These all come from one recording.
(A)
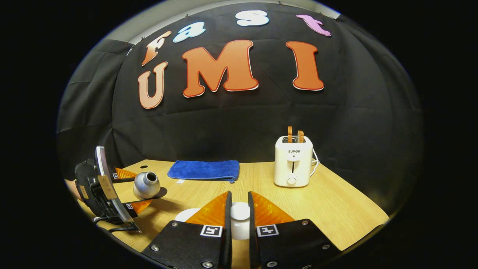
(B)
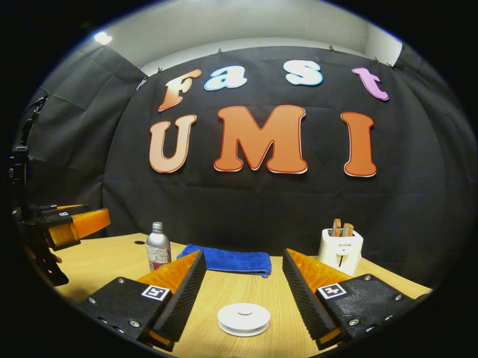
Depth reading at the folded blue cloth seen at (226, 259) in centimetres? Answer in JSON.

{"answer_cm": 51.9}

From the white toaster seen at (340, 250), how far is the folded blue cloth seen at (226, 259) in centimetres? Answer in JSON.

{"answer_cm": 39.8}

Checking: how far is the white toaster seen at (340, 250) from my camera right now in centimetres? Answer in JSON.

{"answer_cm": 31.1}

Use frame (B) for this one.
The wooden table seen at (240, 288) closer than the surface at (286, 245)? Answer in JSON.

{"answer": true}

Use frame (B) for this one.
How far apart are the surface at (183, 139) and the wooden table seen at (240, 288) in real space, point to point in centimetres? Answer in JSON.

{"answer_cm": 72.6}

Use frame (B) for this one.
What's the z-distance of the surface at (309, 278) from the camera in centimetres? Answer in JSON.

{"answer_cm": 8.3}

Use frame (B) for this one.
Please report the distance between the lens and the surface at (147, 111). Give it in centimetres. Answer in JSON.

{"answer_cm": 82.5}

